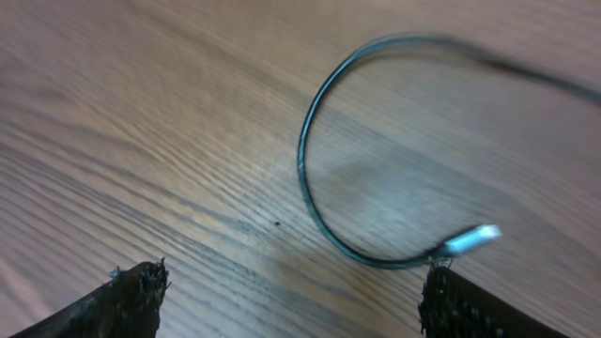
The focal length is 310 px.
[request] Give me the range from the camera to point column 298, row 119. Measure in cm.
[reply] 20.5
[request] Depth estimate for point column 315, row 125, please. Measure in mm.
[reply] 203
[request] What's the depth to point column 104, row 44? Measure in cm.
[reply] 23.4
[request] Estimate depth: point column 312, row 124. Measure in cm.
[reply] 20.3
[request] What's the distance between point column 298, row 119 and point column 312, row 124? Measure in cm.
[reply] 1.0
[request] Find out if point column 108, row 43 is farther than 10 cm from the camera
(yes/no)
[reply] yes
